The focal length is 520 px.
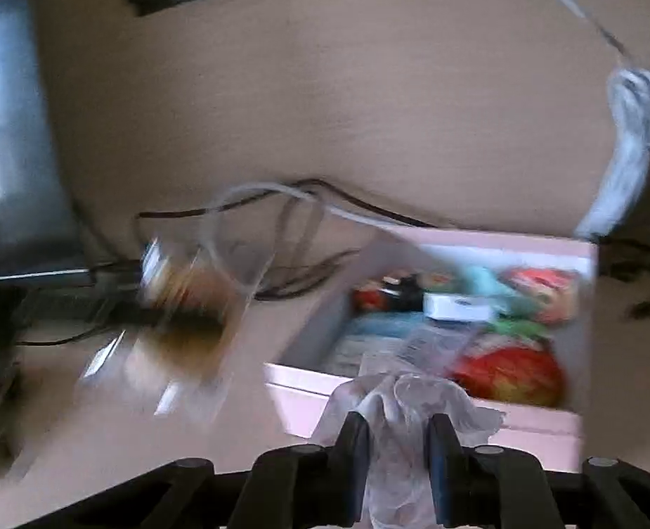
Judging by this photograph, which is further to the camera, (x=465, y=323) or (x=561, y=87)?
(x=561, y=87)

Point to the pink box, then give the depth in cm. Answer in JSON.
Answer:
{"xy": [540, 438], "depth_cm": 25.4}

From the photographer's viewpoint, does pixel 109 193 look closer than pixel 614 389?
No

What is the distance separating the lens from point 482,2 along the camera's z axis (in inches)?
14.89

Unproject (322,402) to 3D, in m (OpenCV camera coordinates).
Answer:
(-0.002, 0.086, 0.319)

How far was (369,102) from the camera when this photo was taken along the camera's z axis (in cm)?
44.9

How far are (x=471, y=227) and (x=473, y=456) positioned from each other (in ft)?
1.37

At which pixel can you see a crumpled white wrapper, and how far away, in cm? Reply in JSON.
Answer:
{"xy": [402, 473], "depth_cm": 12.4}

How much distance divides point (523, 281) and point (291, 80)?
267 mm

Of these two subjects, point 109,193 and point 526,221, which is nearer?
point 526,221

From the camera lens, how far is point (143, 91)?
1.606ft

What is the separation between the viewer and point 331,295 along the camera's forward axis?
1.286 feet

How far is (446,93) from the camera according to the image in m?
0.43

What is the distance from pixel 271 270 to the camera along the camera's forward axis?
1.809 feet

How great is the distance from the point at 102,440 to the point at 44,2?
446mm

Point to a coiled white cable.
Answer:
[632, 143]

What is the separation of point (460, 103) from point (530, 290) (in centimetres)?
17.3

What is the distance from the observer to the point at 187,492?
0.251 ft

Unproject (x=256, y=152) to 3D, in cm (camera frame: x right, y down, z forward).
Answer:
(-6.8, -10.9, 49.9)

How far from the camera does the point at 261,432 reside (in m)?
0.37
